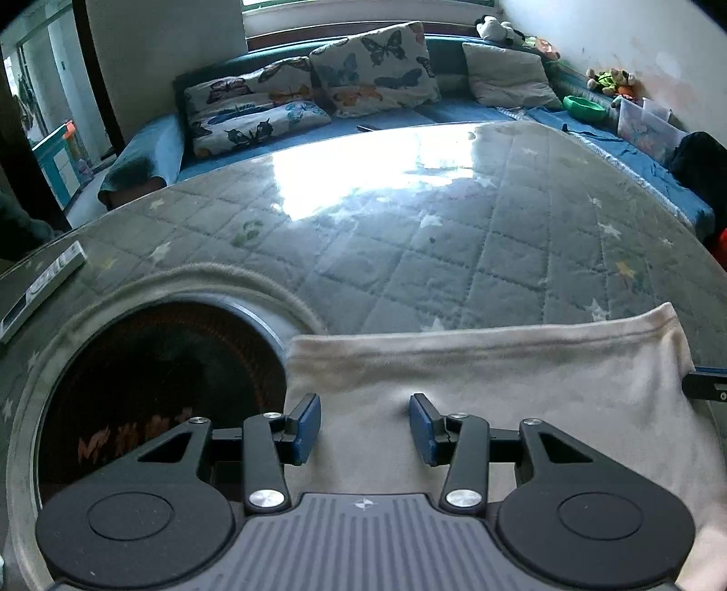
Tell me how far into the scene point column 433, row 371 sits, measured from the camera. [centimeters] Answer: Roughly 18.2 centimeters
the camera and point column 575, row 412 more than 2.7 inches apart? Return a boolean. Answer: True
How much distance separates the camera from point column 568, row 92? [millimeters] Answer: Roughly 1483 millimeters
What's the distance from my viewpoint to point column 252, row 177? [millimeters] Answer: Roughly 350 millimeters
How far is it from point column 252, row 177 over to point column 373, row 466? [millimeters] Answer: Roughly 335 millimeters
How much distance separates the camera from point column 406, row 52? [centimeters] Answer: Roughly 129.7 centimeters
